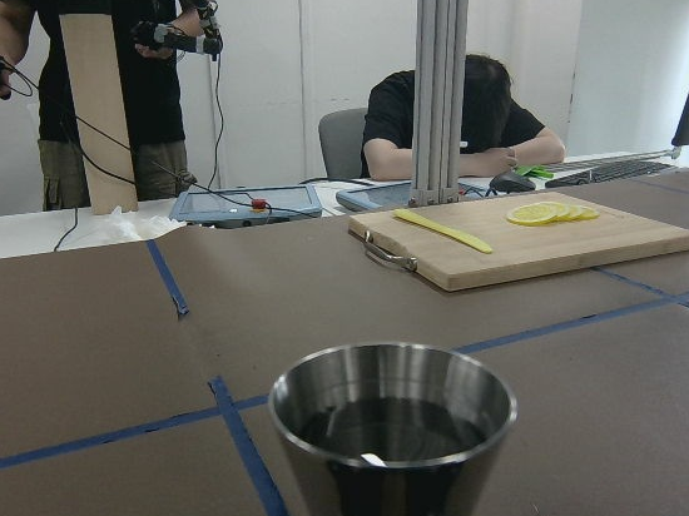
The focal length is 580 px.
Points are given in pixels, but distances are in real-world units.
The segment joining the point at <621, 330> and the point at <274, 51> has a length of two hundred thirty-nine centimetres.
The point at <303, 266> is at a depth of sixty-two centimetres.
From the lens, the point at <621, 330> is about forty-six centimetres away.
